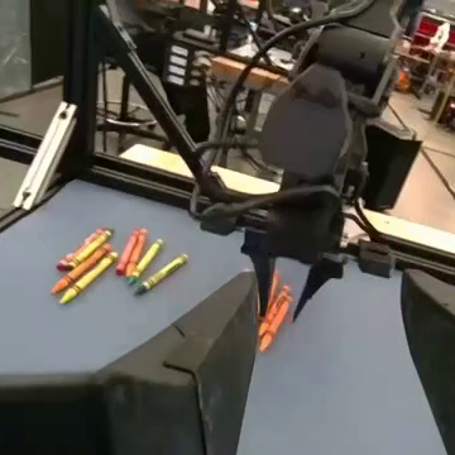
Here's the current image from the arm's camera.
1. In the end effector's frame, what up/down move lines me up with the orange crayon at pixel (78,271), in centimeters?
Down by 13.7 cm.
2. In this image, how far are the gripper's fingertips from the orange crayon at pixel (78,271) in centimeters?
Approx. 38.4 cm.
